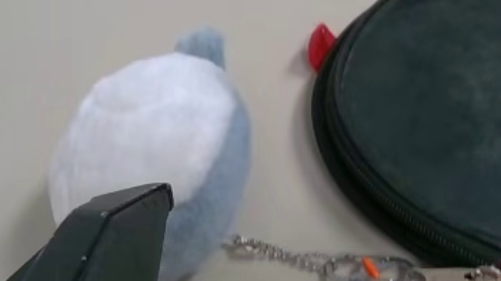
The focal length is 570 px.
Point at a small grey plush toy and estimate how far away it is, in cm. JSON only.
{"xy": [163, 120], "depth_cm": 17.9}
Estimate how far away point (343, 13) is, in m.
0.295
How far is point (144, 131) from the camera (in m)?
0.177
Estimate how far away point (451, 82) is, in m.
0.254
